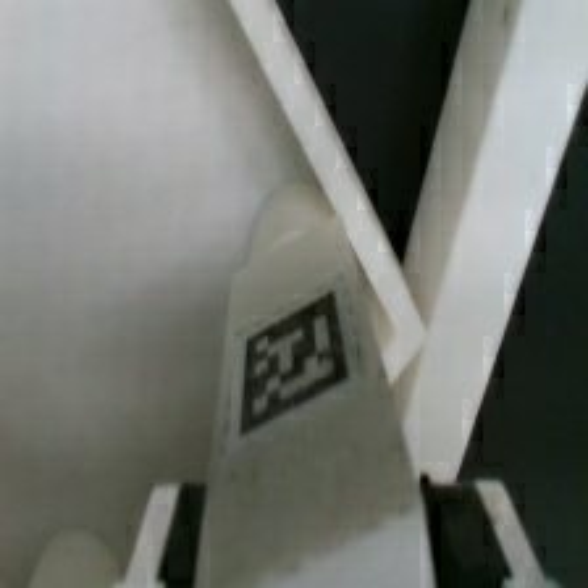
the point at column 505, row 143 depth: 10 centimeters
camera depth of the point at column 27, row 552: 17 centimeters
sensor-to-point at column 129, row 43 distance: 12 centimeters
the point at column 560, row 402 camera range: 16 centimeters
the point at column 237, row 221 depth from viewpoint: 14 centimeters
the point at column 106, row 169 distance from viewpoint: 13 centimeters
the point at column 523, row 237 observed depth: 11 centimeters
Euclidean the point at column 237, row 221–the point at column 523, row 237: 8 centimeters
